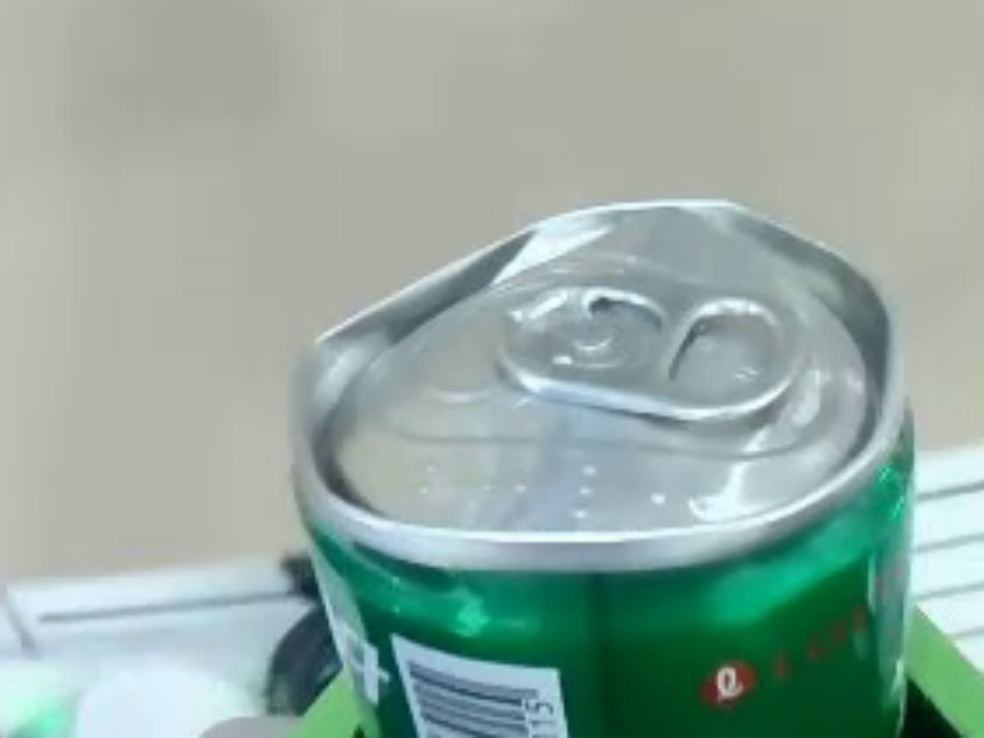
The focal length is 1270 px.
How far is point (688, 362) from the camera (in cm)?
9.5
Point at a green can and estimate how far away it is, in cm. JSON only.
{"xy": [618, 641], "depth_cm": 8.4}
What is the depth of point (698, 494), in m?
0.085
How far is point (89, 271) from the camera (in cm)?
35.8
